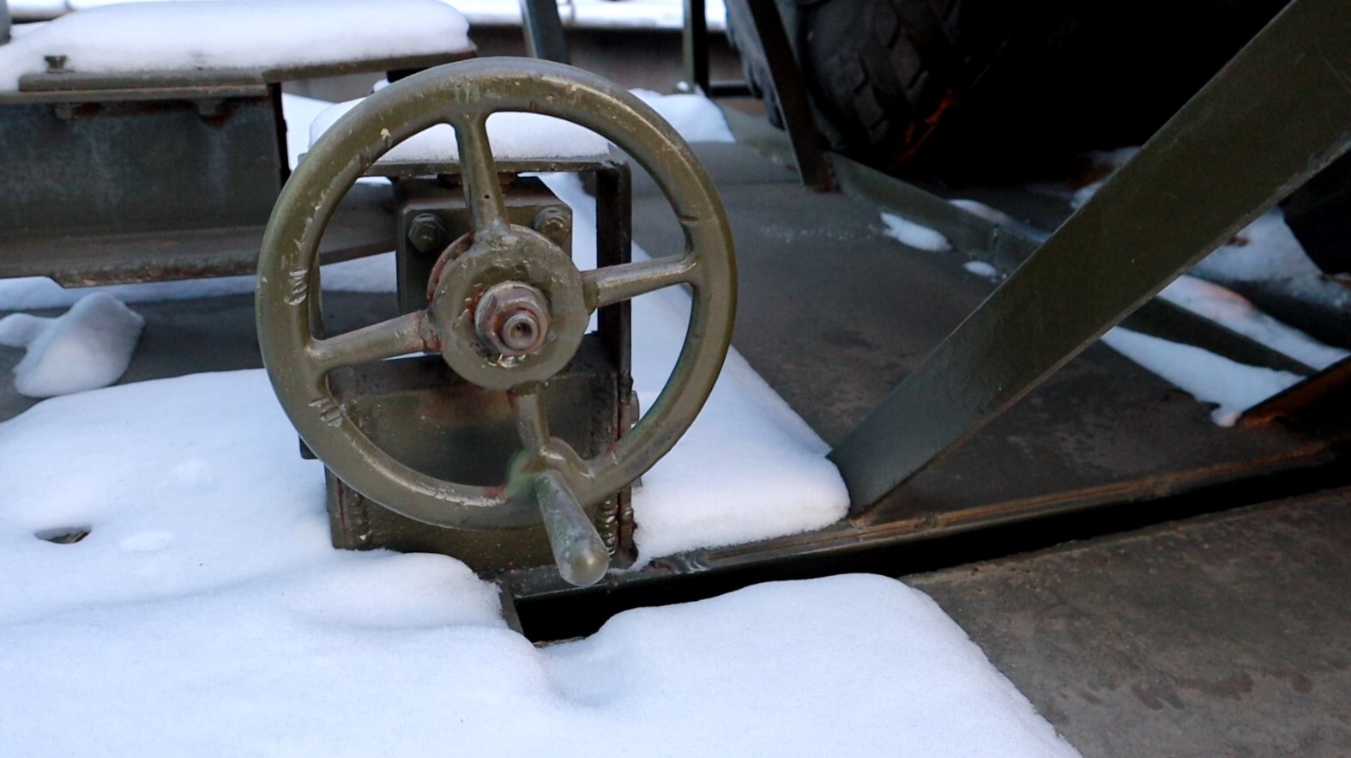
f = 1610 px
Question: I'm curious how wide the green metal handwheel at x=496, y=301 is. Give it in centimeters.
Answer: 23.0 cm

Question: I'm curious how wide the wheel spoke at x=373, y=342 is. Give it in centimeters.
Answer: 1.7 cm

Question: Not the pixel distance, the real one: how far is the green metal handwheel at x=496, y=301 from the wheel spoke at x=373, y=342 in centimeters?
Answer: 6.4 cm

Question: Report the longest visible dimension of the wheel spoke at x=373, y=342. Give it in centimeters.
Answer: 5.9 cm

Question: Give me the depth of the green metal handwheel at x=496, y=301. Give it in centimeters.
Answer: 76.7 cm

